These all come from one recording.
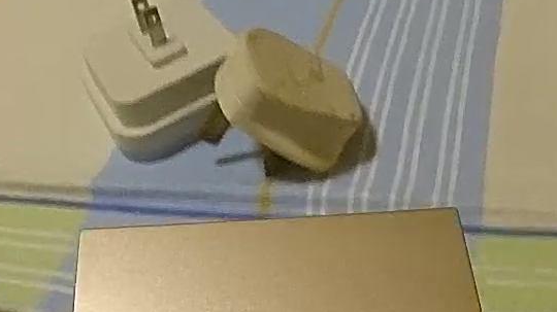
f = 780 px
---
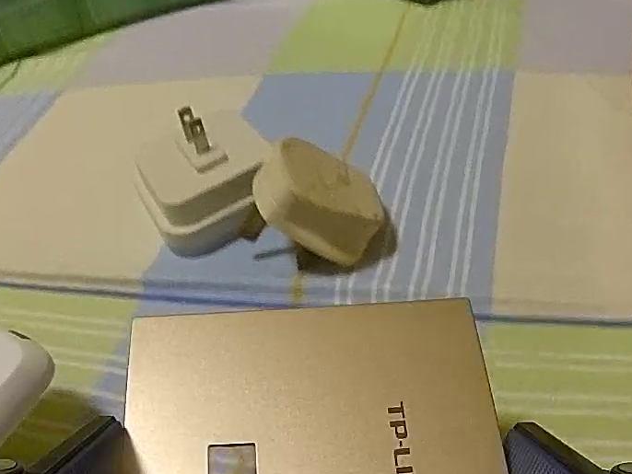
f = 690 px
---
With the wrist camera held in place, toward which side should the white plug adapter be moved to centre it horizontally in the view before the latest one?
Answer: Right
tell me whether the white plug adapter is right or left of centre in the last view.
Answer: Left
